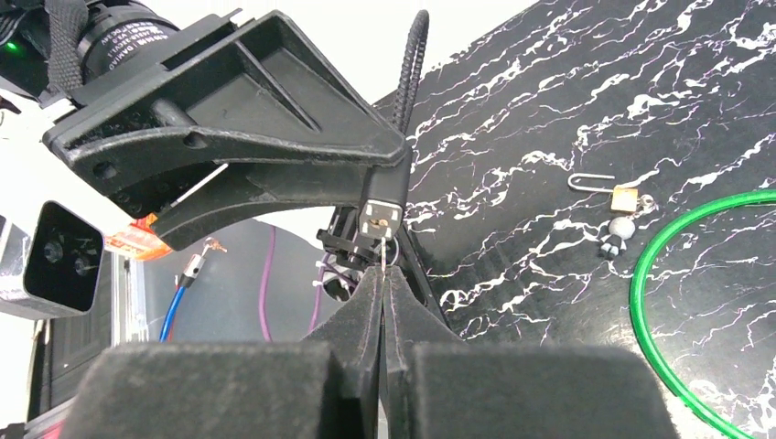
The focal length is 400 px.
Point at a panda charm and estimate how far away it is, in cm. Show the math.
Position in the image: (620, 224)
Edges: (605, 257), (627, 217)
Span in pixels = √((627 − 605)² + (257 − 217)²) = 46 px
True span ≈ 5.3 cm
Distance = focal length × true span ÷ span in pixels = 400 × 5.3 ÷ 46 = 46.1 cm
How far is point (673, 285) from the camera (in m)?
0.43
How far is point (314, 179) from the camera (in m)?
0.20
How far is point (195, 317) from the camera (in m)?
0.67
